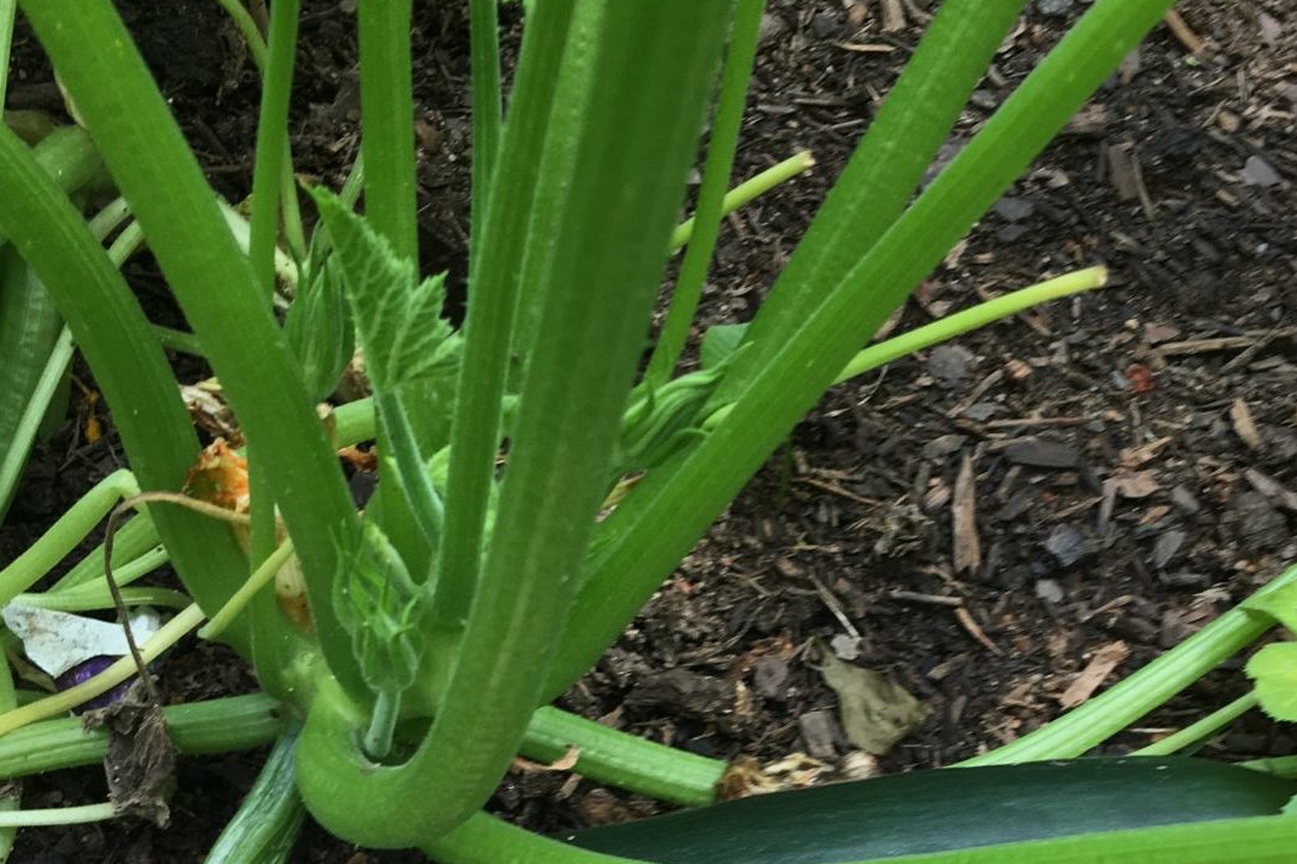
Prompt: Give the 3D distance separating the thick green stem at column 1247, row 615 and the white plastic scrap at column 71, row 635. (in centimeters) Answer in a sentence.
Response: It's about 38.8 cm.

